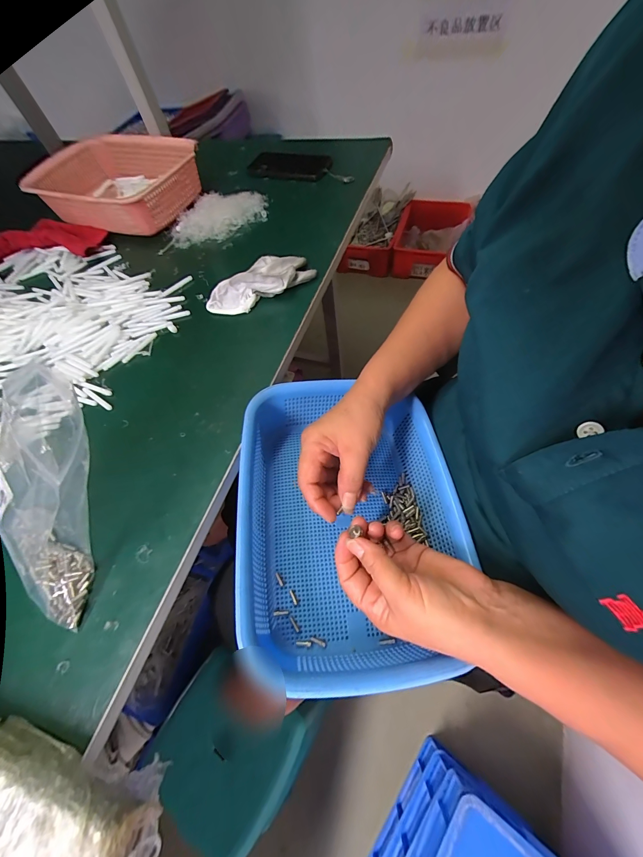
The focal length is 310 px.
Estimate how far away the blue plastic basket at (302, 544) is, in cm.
32.8
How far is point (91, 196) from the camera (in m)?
0.546
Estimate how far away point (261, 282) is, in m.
0.425
